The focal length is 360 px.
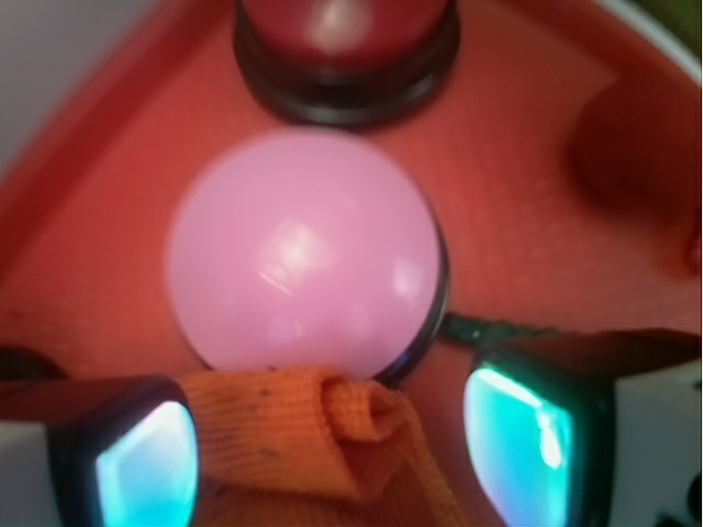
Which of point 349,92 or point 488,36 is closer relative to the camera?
point 349,92

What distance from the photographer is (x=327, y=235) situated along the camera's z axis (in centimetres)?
9.0

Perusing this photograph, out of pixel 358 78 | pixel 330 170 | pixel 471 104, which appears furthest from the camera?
pixel 471 104

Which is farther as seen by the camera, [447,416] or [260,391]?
[447,416]

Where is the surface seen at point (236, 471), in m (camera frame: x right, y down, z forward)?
(-0.020, 0.043, 0.074)

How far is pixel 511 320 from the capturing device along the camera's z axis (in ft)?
0.385

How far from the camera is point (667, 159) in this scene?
9.5 cm

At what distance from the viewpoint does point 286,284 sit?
8.8 cm

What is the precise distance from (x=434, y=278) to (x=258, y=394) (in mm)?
48

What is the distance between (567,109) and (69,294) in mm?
202

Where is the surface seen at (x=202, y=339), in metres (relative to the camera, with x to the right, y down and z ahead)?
(-0.032, 0.017, 0.087)

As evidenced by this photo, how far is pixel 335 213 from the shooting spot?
9.1 cm

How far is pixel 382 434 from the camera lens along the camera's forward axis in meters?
0.070

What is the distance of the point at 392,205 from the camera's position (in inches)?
3.57

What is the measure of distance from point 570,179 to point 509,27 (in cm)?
7.1

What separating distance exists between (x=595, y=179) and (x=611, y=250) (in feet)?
0.093

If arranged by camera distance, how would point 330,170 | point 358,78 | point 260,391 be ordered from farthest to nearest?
point 358,78, point 330,170, point 260,391

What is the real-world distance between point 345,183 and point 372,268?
0.076 ft

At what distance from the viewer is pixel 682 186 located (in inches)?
3.81

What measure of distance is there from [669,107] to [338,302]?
11.1 cm

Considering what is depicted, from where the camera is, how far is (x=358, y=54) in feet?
0.361

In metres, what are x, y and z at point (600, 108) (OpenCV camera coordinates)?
(0.081, -0.049, 0.103)
